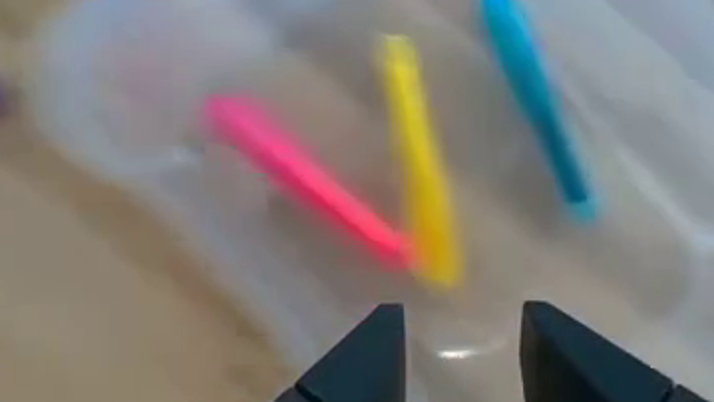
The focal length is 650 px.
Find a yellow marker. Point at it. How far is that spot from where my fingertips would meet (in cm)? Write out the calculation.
Where the fingertips would meet: pixel (470, 328), depth ~ 10.9 cm
Yellow marker: pixel (428, 200), depth ~ 22.1 cm
Ahead = object depth - fingertip depth = 22.1 - 10.9 = 11.2 cm
Right of the fingertips ~ -0.3 cm
Down from the fingertips ~ -2.5 cm
Total distance = sqrt(ahead**2 + right**2 + down**2) = sqrt(11.2**2 + (-0.3)**2 + (-2.5)**2) = 11.5 cm
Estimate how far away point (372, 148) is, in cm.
22.7
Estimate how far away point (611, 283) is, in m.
0.237
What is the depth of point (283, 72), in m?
0.224
